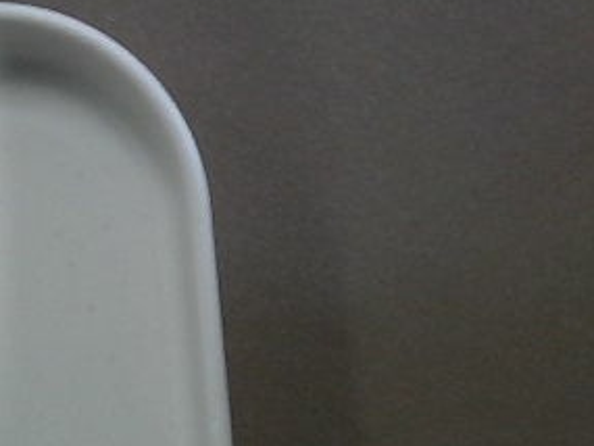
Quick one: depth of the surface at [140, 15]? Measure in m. 0.159 metres.
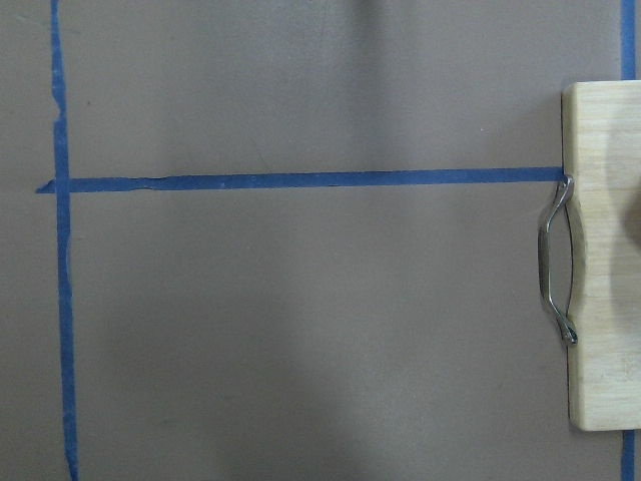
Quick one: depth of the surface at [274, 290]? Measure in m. 0.331 metres.
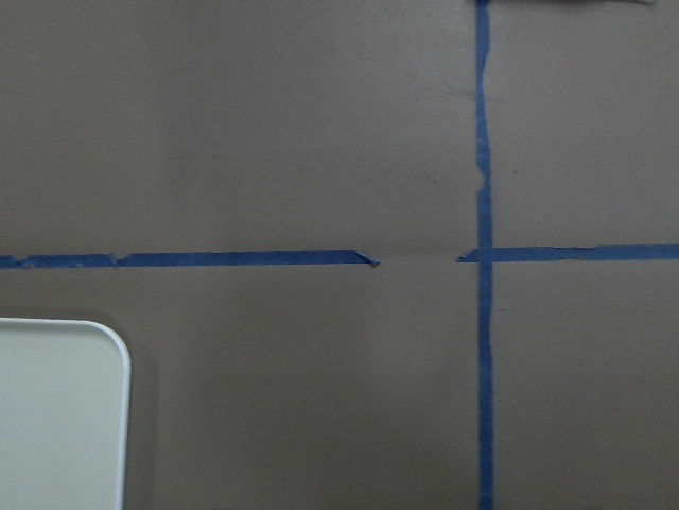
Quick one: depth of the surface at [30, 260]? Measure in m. 0.369 metres.
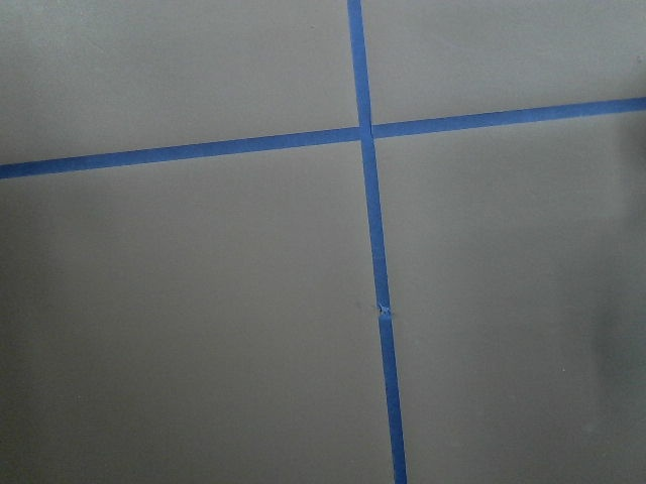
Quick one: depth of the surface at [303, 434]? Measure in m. 0.362 metres.
